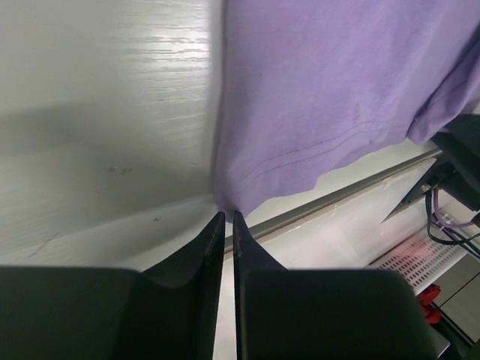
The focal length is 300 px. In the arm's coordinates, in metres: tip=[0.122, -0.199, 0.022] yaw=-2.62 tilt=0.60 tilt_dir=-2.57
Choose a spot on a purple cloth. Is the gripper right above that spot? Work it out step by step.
Purple cloth: at (332, 80)
Where the gripper would land: (215, 199)
Gap right in the picture: about 0.061 m
Gap up in the picture: about 0.054 m
Picture right, in the arm's axes = (cos(yaw), sin(yaw)) = (cos(-2.62), sin(-2.62)) = (-0.867, -0.498)
Picture up, in the arm's axes = (-sin(yaw), cos(yaw)) = (0.498, -0.867)
Move = gap right * picture right + gap up * picture up = 0.061 * (-0.867, -0.498) + 0.054 * (0.498, -0.867) = (-0.026, -0.077) m
Target = tip + move = (0.122, -0.199) + (-0.026, -0.077) = (0.096, -0.276) m
Length of the move = sqrt((-0.026)^2 + (-0.077)^2) = 0.081 m
Lined up (within 0.02 m)? 0.081 >= 0.02, so no
